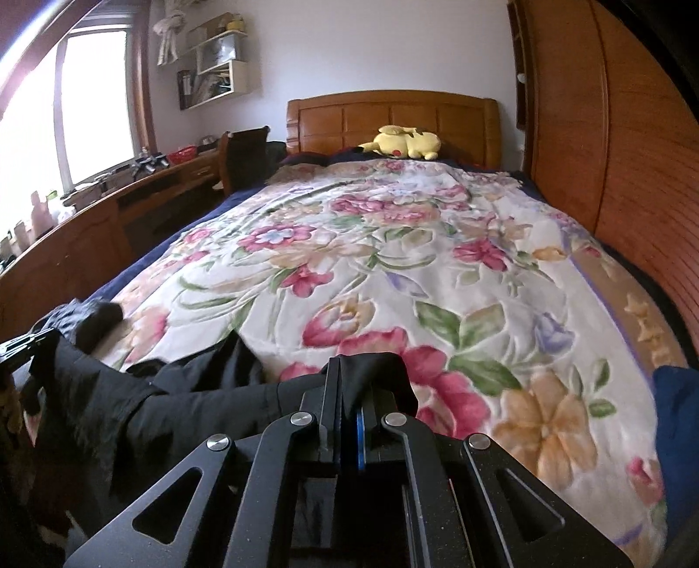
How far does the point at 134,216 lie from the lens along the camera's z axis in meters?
0.997

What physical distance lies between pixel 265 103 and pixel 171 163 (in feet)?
2.666

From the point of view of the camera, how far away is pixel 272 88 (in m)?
1.467

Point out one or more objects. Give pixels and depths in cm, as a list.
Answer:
- floral blanket [393,244]: 58.7 cm
- headboard [393,118]: 141.0 cm

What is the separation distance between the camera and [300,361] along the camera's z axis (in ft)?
1.124

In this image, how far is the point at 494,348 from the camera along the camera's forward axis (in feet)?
1.039

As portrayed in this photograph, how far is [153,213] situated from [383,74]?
1.656 metres

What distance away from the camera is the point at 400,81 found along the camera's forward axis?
4.304 ft

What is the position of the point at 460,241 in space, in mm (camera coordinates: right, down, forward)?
(266, -133, 582)

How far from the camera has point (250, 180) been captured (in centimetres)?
131.1

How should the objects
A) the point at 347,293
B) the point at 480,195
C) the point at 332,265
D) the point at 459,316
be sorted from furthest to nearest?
the point at 480,195
the point at 332,265
the point at 347,293
the point at 459,316

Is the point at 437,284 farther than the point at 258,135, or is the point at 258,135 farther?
the point at 258,135

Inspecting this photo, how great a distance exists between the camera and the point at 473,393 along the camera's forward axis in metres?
0.269

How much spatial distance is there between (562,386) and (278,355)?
1.267ft

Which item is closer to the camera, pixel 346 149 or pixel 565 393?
pixel 565 393

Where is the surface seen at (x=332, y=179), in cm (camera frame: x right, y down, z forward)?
(-7.2, -57.2, 120.8)

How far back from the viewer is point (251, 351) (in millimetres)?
331

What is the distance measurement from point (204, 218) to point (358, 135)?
3.700 ft
